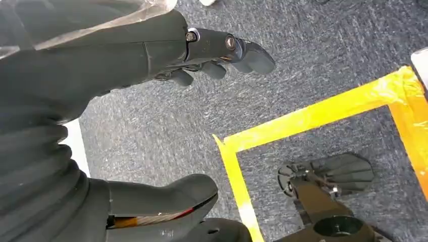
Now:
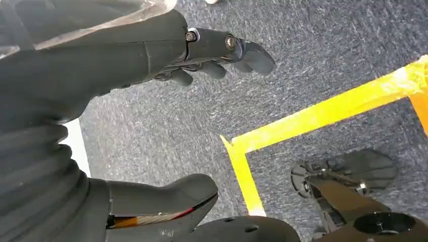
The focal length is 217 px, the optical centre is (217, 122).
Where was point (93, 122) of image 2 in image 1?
[91, 117]
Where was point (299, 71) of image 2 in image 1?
[288, 75]
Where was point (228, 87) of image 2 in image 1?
[221, 88]
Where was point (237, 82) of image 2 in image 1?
[230, 83]
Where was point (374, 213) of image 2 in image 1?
[334, 216]
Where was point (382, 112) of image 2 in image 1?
[364, 118]
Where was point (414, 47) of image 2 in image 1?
[394, 58]
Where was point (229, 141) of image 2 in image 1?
[222, 140]
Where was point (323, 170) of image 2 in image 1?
[307, 171]
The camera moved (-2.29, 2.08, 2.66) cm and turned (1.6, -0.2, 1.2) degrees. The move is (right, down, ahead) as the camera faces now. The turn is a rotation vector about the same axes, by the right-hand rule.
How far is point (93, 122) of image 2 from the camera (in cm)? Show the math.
Same point in image 1: (91, 117)
Lens distortion: small
Corrected for the turn = (91, 117) rotated by (-1.6, 0.2, -1.2) degrees = (92, 126)
Disparity in y = 126 − 122 = 4 px, too small to triangulate
Estimated depth ≈ 130.8 cm
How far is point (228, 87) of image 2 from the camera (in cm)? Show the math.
Same point in image 1: (221, 88)
Lens distortion: small
Corrected for the turn = (221, 88) rotated by (-1.6, 0.2, -1.2) degrees = (221, 94)
Disparity in x = 221 − 228 = -7 px, too small to triangulate
Estimated depth ≈ 72.2 cm
